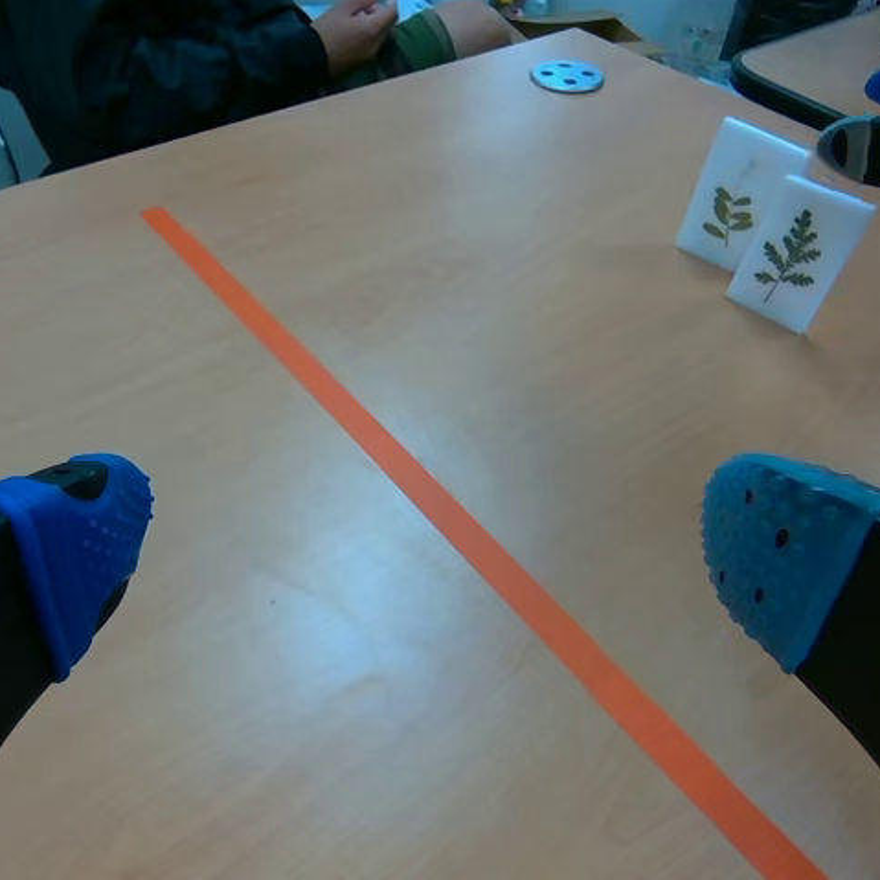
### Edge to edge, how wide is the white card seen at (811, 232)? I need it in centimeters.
about 5.3 cm

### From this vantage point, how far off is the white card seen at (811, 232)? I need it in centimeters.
about 43.6 cm

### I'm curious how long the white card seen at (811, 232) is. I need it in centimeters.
about 8.5 cm

